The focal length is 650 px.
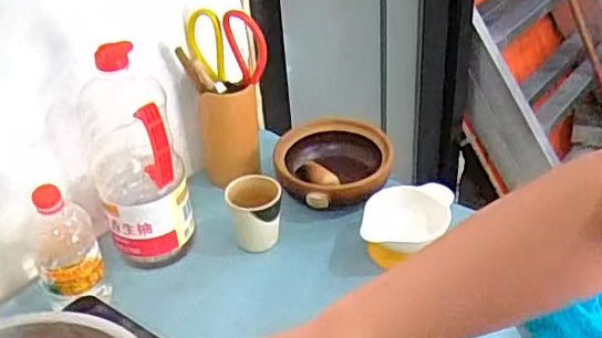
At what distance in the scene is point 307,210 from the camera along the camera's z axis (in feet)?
2.957

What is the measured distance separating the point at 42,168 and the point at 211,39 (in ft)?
0.895

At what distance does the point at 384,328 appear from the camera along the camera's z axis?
378 mm

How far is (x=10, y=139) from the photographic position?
0.729 metres

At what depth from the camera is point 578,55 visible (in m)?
2.087

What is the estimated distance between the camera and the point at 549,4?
2.043 m

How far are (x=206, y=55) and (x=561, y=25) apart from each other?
156.8 cm

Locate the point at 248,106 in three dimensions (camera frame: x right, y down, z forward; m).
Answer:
(-0.074, -0.088, 0.918)

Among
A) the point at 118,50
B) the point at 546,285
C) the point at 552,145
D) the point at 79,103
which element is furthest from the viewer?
the point at 552,145

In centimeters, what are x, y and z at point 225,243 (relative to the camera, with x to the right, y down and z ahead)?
(-10.2, 10.1, 88.0)

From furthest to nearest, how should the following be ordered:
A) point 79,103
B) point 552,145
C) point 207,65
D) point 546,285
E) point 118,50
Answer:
point 552,145 > point 207,65 > point 79,103 > point 118,50 > point 546,285

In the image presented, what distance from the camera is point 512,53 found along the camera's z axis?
1.870 m

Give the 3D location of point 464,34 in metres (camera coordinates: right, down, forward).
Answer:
(0.427, -0.352, 1.692)

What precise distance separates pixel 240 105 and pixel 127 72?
0.216 m

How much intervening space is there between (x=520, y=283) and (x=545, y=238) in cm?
3.1

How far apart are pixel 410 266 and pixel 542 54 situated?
5.949 ft

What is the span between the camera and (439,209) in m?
0.818

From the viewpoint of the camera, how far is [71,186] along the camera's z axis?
2.700ft

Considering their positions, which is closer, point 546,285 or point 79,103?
point 546,285

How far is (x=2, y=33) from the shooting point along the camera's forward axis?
68.3 centimetres

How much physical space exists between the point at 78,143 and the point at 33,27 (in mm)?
153

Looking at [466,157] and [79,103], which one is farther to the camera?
[466,157]

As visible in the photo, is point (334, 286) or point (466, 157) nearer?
point (334, 286)
